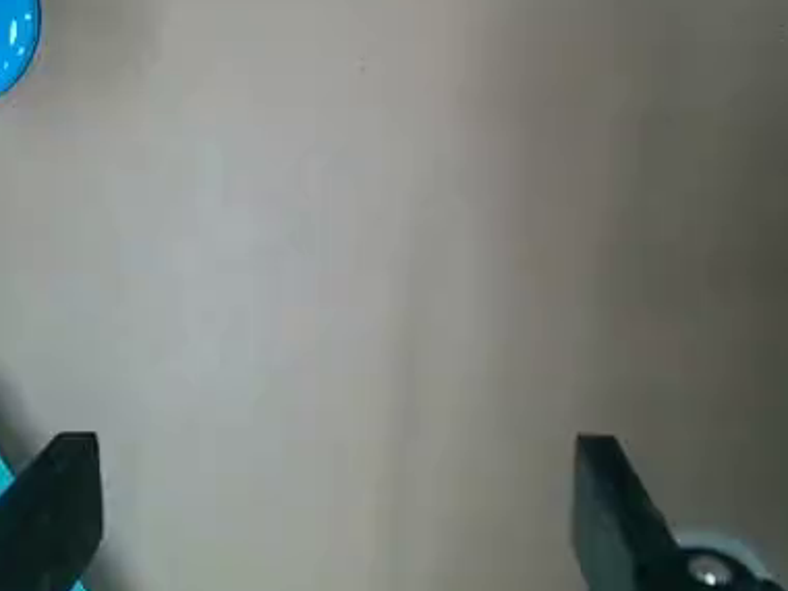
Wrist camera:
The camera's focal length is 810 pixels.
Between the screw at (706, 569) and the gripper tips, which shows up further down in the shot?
the screw at (706, 569)
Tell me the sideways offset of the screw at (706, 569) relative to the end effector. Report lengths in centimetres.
right by 4.7
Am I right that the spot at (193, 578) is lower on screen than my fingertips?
yes
